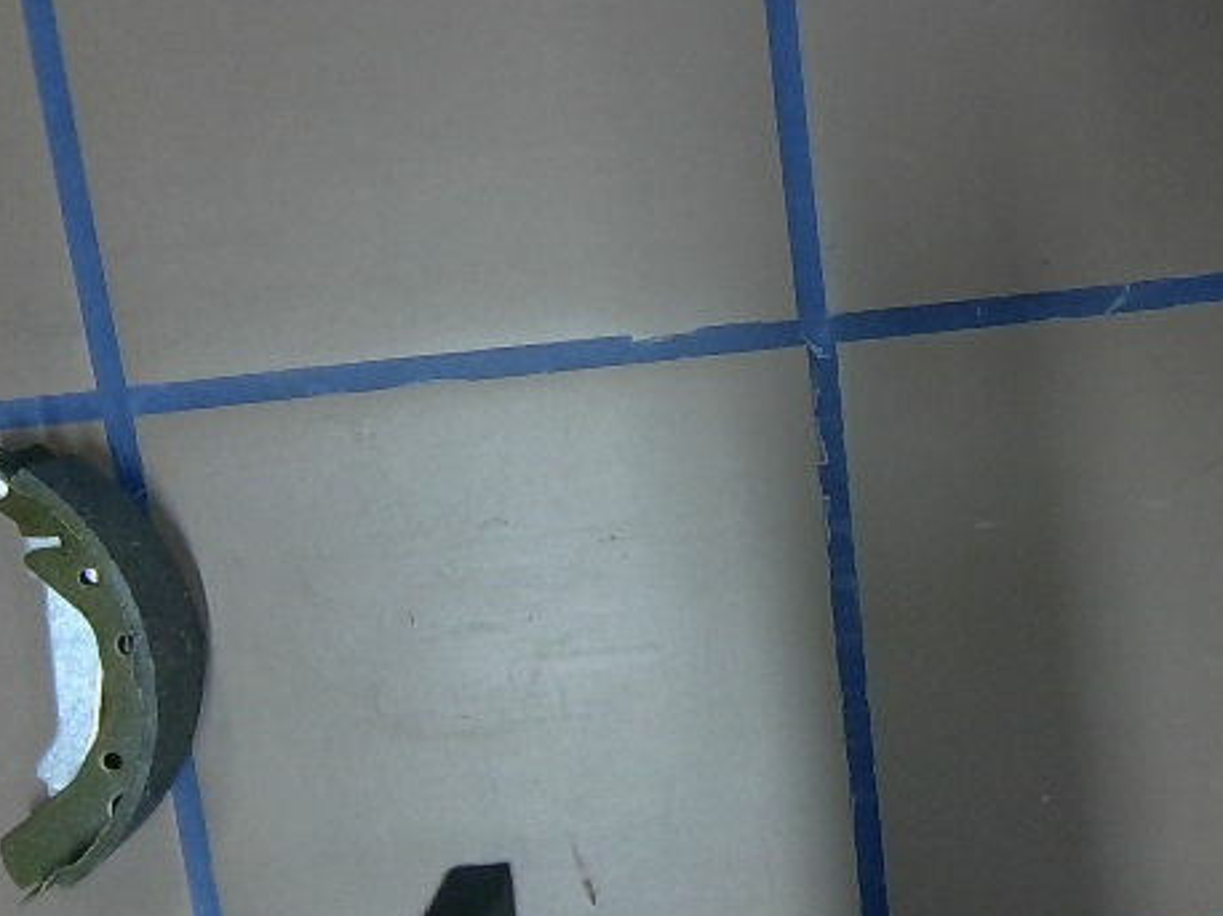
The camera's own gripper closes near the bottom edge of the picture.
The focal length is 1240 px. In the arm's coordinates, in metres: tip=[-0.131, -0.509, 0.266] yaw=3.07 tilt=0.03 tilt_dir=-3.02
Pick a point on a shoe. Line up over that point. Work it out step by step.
Shoe: pixel (97, 690)
Going straight down, the gripper lands at: (807, 520)
Error right in the image ≈ -0.246 m
Error up in the image ≈ -0.053 m
Image right, in the arm's axes = (cos(yaw), sin(yaw)) = (cos(3.07), sin(3.07)) = (-0.997, 0.072)
Image up, in the arm's axes = (-sin(yaw), cos(yaw)) = (-0.072, -0.997)
Move = error right * image right + error up * image up = -0.246 * (-0.997, 0.072) + (-0.053) * (-0.072, -0.997) = (0.249, 0.035) m
New position = tip + move = (-0.131, -0.509) + (0.249, 0.035) = (0.118, -0.474) m
Length of the move = sqrt(0.249^2 + 0.035^2) = 0.251 m
Lined up to begin with (within 0.02 m)? 0.251 >= 0.02, so no
